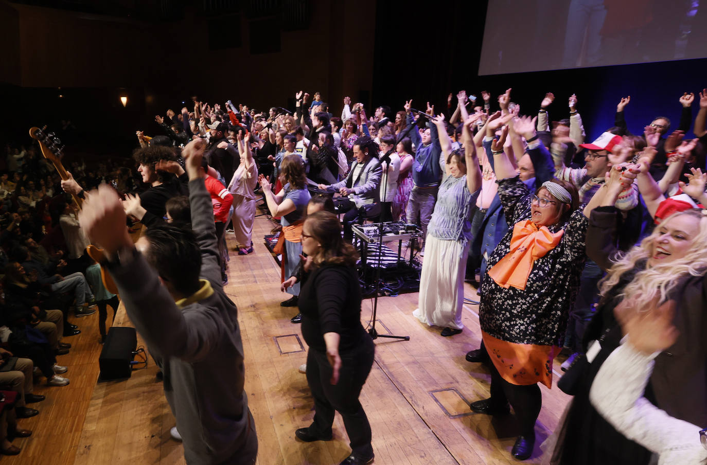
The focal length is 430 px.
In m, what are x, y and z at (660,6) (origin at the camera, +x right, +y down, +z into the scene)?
(3.62, -2.67, 5.08)

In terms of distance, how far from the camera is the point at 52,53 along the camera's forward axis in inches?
474

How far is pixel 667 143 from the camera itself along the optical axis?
4035 millimetres

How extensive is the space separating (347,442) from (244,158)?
10.8 ft

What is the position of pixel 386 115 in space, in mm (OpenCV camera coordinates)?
(690, -2432, 8953)

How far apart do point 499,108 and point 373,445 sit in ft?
23.4

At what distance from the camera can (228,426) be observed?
4.74 ft

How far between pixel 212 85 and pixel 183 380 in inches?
627

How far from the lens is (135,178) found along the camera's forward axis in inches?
417

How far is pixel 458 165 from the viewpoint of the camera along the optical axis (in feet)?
11.6

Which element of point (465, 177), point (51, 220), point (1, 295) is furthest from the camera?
point (51, 220)

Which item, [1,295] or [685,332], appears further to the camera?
[1,295]

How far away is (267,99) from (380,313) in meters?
12.1

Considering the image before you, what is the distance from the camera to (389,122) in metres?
7.84

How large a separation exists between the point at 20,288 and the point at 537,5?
8068mm

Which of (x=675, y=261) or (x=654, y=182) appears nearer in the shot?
(x=675, y=261)

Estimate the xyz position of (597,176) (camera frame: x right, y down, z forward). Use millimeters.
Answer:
(1911, -441, 3373)

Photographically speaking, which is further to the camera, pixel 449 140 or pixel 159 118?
pixel 159 118

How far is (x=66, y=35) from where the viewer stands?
40.3 feet

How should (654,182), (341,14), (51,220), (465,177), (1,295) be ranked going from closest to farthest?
(654,182)
(465,177)
(1,295)
(51,220)
(341,14)

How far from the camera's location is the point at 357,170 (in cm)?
495

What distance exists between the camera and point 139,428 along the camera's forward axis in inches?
109

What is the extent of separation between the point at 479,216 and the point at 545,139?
4.09 feet
